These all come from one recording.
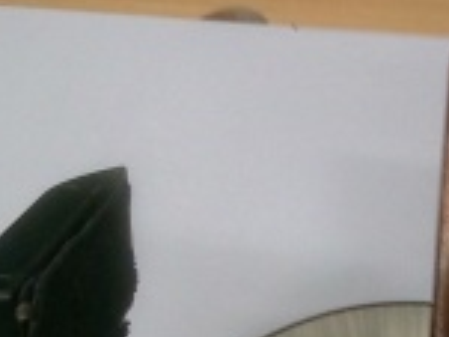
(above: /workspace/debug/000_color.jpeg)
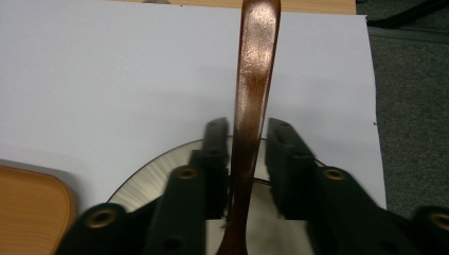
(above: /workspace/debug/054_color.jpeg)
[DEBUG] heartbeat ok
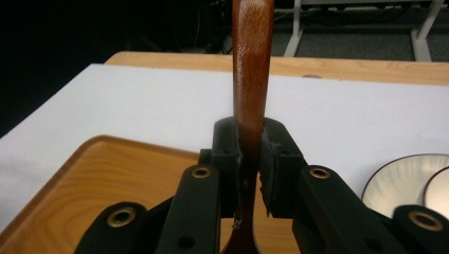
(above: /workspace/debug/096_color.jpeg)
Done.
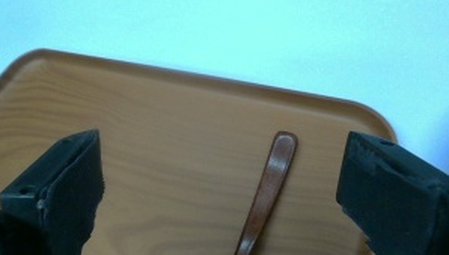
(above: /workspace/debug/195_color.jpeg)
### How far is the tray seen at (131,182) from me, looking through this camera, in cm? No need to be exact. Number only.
24

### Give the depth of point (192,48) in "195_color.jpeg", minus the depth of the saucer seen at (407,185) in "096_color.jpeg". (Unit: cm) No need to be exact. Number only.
8

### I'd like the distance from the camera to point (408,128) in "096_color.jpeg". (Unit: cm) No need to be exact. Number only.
32

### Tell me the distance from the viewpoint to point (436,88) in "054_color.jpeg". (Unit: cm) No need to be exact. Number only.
95

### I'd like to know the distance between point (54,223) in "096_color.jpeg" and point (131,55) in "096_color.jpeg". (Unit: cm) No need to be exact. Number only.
48

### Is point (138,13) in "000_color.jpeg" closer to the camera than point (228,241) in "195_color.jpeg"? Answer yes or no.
No

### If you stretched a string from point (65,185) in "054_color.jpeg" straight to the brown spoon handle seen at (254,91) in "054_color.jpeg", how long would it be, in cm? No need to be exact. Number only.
17

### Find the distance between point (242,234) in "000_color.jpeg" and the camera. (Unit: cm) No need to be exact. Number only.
27

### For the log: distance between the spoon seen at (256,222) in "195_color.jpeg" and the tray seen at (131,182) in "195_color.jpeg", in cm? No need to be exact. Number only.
10

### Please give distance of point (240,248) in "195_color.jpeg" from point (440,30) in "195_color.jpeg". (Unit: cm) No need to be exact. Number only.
23

